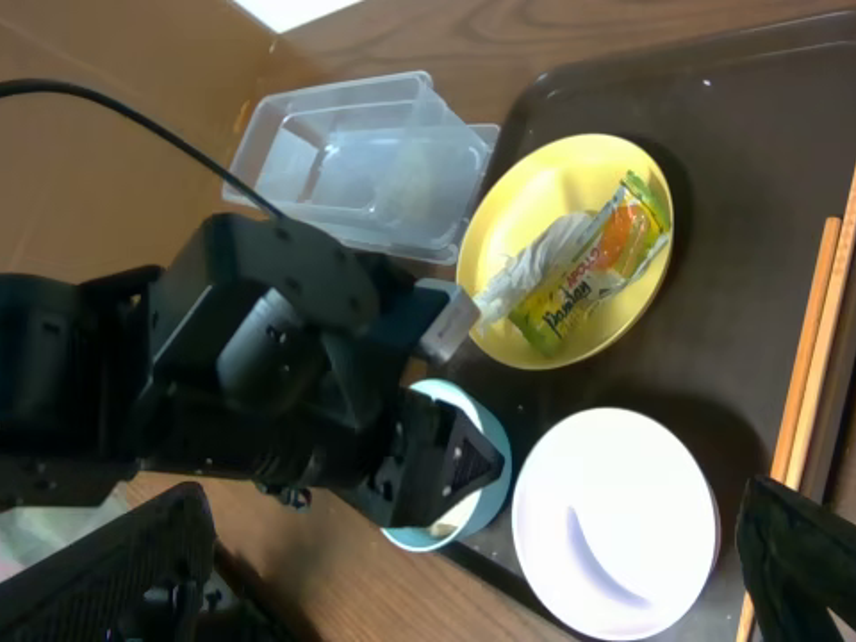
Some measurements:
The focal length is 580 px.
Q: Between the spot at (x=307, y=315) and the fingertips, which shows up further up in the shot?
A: the spot at (x=307, y=315)
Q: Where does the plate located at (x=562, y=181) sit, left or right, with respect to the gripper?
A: right
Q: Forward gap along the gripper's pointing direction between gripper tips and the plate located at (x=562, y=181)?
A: ~38.7 centimetres
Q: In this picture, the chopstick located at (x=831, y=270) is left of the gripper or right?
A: right
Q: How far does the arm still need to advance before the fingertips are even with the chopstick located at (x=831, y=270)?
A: ~22.4 centimetres
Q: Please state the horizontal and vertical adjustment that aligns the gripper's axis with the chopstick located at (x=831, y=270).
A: right by 19.8 centimetres; down by 3.5 centimetres
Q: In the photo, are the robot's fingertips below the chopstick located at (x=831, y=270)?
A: yes
